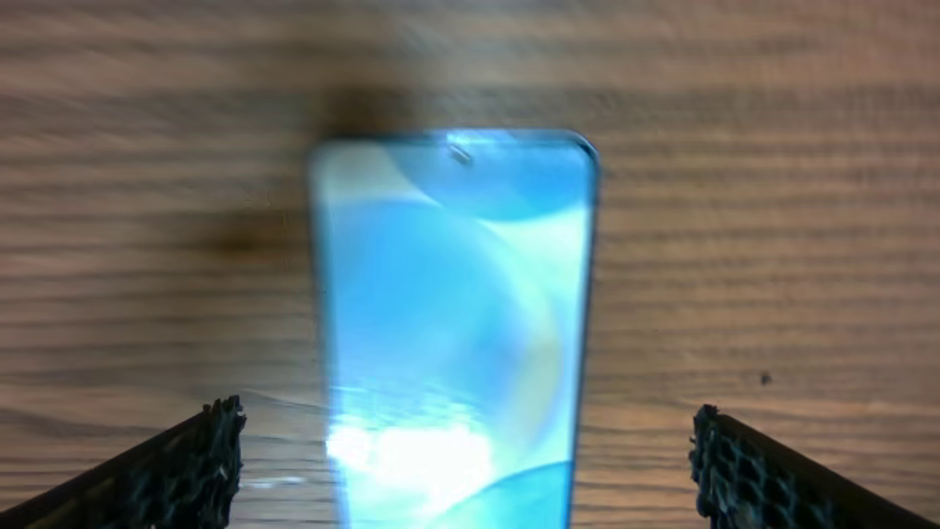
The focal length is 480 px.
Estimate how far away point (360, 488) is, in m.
0.143
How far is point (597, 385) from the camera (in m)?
0.158
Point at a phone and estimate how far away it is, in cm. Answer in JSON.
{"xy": [451, 210], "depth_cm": 12.4}
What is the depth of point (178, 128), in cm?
11.6
